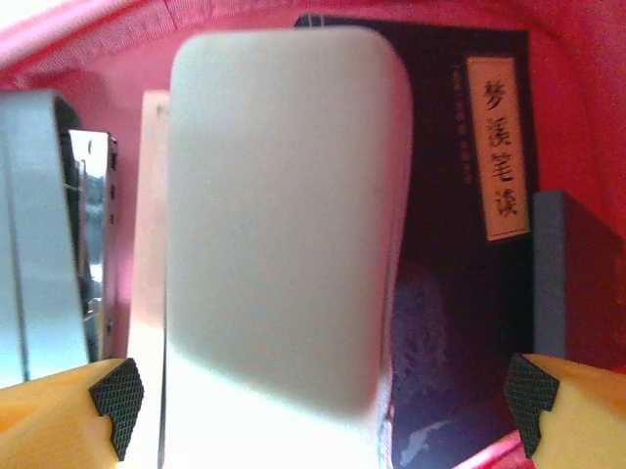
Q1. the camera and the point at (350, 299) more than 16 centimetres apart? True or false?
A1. false

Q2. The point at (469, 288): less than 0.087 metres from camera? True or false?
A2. false

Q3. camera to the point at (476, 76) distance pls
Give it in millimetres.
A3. roughly 191 millimetres

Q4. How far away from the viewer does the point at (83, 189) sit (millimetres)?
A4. roughly 143 millimetres

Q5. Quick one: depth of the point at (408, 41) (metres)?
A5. roughly 0.174 metres

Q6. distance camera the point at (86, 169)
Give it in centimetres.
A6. roughly 14.4 centimetres

